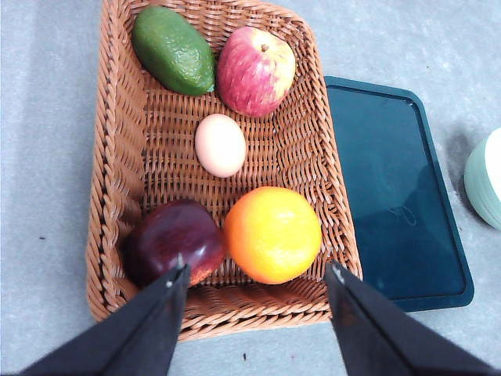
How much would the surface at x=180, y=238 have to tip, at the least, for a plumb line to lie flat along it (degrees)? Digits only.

87

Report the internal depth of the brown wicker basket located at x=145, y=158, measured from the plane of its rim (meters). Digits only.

0.06

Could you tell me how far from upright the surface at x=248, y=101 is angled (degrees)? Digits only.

8

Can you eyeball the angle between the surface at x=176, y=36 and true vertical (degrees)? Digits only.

75

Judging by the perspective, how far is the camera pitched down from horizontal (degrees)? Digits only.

61

